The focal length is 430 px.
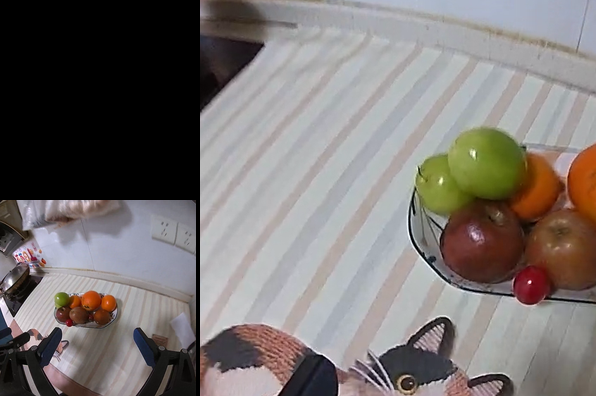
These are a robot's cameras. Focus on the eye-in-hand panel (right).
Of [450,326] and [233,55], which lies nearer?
[450,326]

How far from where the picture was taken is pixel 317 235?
16.15 inches

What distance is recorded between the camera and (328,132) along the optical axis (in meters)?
0.49

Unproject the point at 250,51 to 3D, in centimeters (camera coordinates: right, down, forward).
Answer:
(-23.5, -22.6, 62.0)

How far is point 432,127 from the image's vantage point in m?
0.47

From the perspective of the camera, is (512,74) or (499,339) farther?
(512,74)

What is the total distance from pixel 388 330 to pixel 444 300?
54 mm

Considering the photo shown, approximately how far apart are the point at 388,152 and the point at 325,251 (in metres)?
0.13

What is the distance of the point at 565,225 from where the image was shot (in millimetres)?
298

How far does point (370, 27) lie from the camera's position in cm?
58.2

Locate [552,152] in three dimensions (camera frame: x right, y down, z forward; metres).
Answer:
(0.145, -0.046, 0.394)

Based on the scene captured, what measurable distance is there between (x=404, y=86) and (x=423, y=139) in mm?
94

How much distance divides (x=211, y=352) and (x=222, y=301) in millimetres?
49

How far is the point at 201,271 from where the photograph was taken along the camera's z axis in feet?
1.33

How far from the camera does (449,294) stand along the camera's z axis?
35.7cm

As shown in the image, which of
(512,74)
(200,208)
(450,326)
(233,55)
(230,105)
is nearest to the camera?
(450,326)

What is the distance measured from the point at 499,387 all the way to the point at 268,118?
406mm

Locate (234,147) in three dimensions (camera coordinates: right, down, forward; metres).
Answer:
(-0.201, -0.063, 0.501)

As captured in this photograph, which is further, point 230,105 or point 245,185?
point 230,105

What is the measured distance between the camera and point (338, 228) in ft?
1.35

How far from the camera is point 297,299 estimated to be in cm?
37.4

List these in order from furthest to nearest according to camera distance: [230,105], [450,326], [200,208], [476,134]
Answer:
[230,105] > [200,208] > [450,326] > [476,134]

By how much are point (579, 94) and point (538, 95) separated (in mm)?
52
